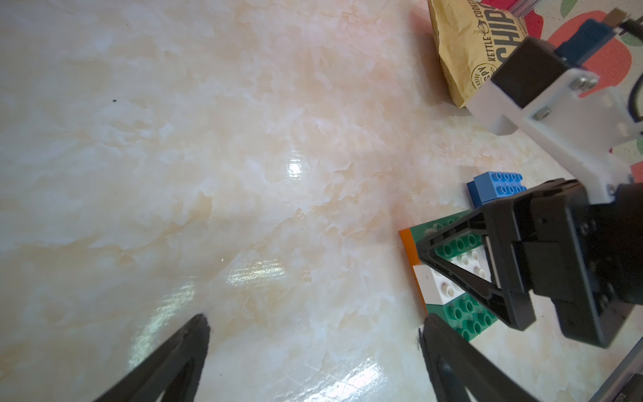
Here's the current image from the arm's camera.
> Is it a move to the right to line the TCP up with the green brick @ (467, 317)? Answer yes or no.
Yes.
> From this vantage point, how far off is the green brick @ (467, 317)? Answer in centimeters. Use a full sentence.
The camera's distance to the green brick @ (467, 317) comes out to 18.7cm.
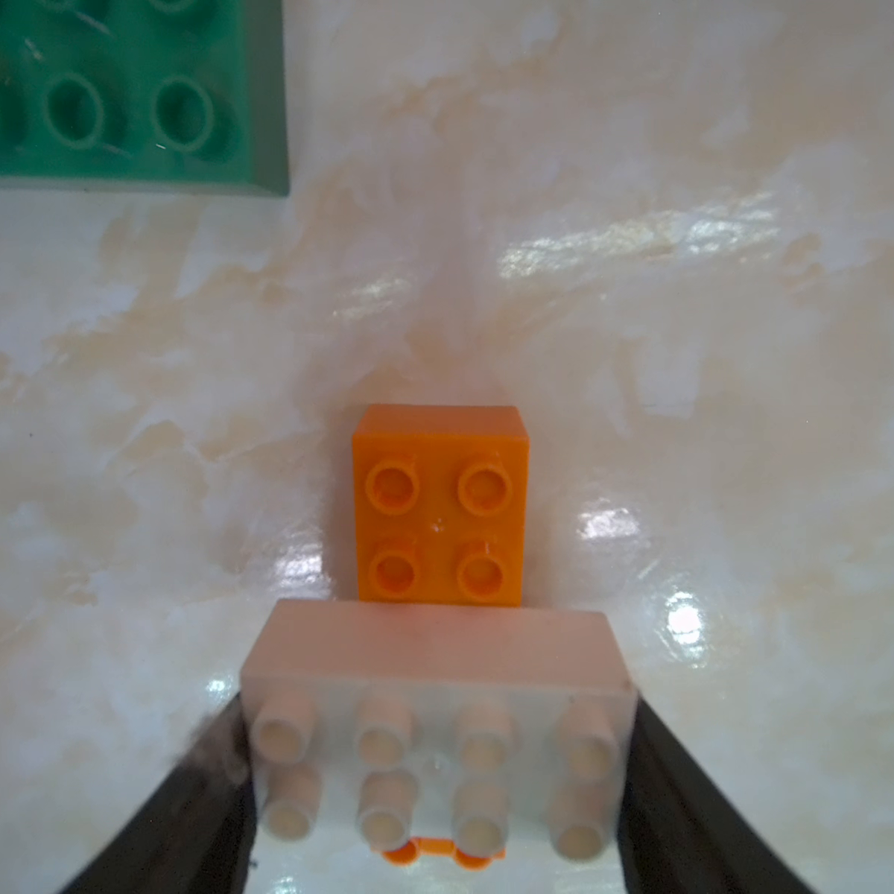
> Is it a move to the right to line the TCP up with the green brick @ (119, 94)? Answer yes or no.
No.
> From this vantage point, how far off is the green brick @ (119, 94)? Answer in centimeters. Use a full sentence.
The camera's distance to the green brick @ (119, 94) comes out to 7.0cm.
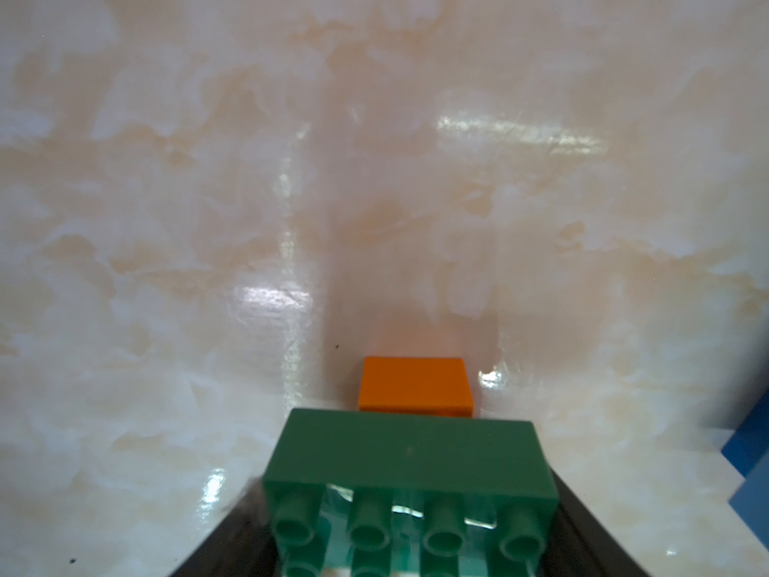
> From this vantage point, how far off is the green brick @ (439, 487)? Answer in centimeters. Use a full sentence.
The camera's distance to the green brick @ (439, 487) comes out to 6.6cm.
